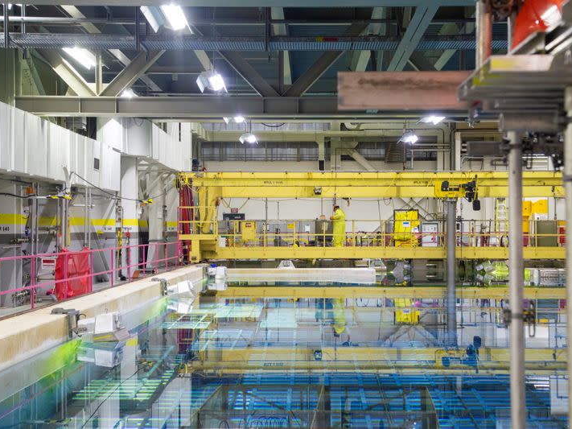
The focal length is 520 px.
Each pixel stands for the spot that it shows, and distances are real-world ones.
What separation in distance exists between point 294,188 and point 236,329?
9323 mm

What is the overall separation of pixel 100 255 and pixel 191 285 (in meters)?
3.55

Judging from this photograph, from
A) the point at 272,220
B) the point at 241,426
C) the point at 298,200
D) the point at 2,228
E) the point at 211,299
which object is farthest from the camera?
the point at 298,200

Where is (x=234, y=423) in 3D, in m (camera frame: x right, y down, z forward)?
(-0.51, 2.06, 5.15)

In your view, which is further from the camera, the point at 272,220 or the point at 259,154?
the point at 259,154

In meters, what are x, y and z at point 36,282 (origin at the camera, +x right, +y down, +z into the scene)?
(-6.01, 1.65, 12.60)

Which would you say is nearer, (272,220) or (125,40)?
(125,40)

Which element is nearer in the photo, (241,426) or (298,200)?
(241,426)

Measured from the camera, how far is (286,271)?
18.9 metres

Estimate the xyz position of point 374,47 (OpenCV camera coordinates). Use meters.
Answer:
(1.76, -3.32, 10.40)

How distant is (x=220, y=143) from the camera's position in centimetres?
2956

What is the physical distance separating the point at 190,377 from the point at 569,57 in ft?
18.5

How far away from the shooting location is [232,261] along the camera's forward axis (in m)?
24.4

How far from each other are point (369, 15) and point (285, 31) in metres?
2.01

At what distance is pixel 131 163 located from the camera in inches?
670

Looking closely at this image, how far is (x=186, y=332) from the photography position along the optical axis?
9.48m

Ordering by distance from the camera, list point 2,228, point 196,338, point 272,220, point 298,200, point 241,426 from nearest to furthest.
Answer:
point 241,426 → point 196,338 → point 2,228 → point 272,220 → point 298,200

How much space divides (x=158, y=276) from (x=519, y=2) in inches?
494

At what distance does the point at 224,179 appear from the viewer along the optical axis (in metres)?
18.3

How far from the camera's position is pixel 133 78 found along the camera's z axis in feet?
40.2

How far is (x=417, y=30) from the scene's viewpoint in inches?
359

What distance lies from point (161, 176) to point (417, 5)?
1525 cm

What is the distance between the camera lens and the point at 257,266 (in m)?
24.4
